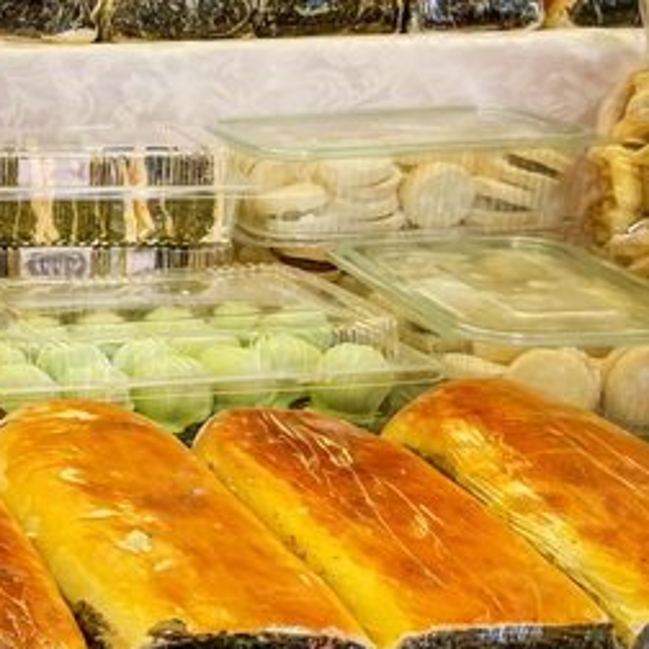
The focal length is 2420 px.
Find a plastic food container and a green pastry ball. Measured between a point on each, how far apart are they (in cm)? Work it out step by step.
Plastic food container: pixel (405, 173), depth ≈ 161.3 cm
Green pastry ball: pixel (173, 395), depth ≈ 130.0 cm
Difference across the image ≈ 19.9 cm
Depth difference = 161.3 − 130.0 = 31.3 cm
Straight-line distance = √(difference across the image² + depth difference²) = √(19.9² + 31.3²) = 37.1 cm
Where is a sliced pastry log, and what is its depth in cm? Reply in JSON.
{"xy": [415, 565], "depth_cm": 107.7}
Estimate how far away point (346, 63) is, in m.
1.850
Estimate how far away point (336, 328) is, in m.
1.396
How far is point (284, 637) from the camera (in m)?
1.012
